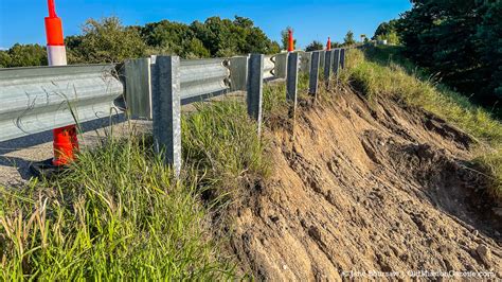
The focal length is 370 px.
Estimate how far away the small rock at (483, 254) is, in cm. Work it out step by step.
Endpoints: (480, 244), (489, 265)
True size: about 26.2 cm
Size in pixels = sqrt((489 - 480)^2 + (265 - 244)^2) = 23 px
Distance = focal length * true size / size in pixels = 370 * 26.2 / 23 = 421.5 cm
